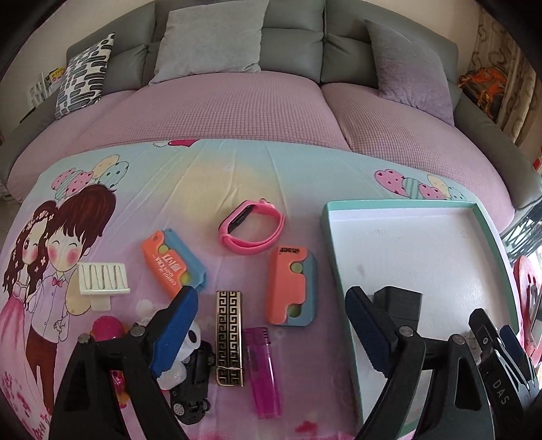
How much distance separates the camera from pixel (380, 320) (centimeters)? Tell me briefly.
Measured from the camera, pixel (380, 320) is 8 cm away.
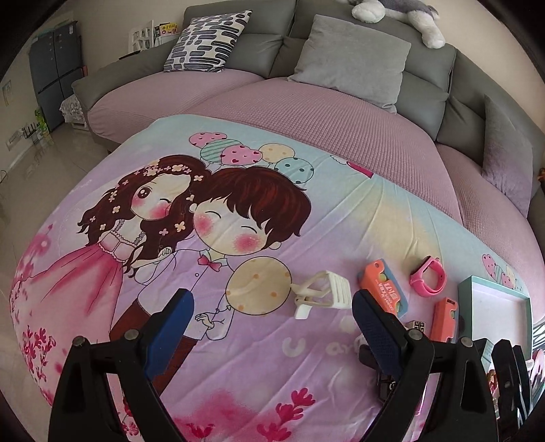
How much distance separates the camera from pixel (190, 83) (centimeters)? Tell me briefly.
Measured from the camera, pixel (190, 83) is 59 cm away.
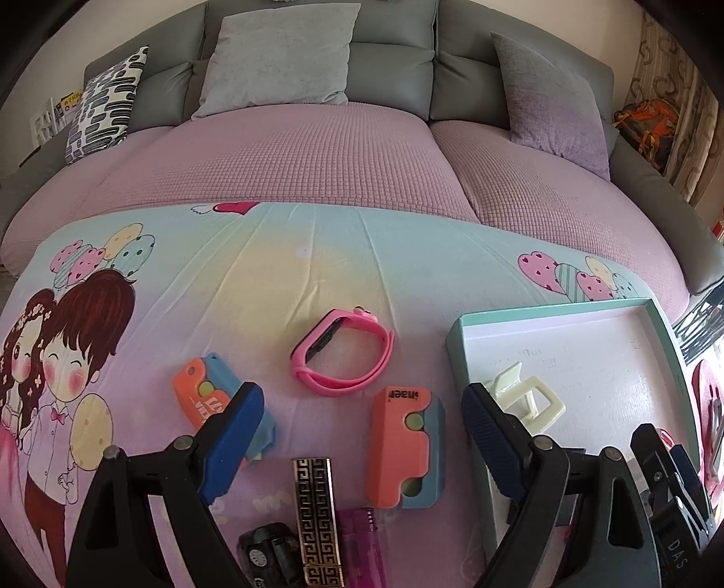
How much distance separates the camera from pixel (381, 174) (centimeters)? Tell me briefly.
Measured from the camera, pixel (381, 174) is 34 cm away.
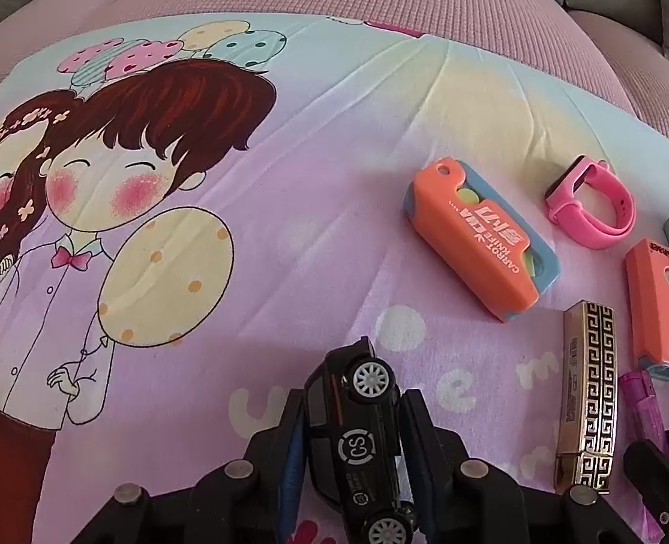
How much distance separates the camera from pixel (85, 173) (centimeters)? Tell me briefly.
Measured from the camera, pixel (85, 173) is 17 cm away.
